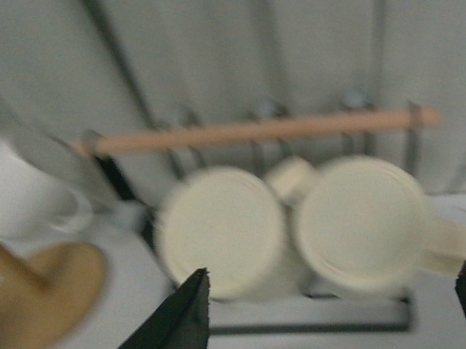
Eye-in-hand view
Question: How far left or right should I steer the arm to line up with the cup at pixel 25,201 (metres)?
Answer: 0.204 to the left

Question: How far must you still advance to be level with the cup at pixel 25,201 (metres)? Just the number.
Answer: 0.162

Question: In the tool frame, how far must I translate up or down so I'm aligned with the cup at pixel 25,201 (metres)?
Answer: 0.080 down

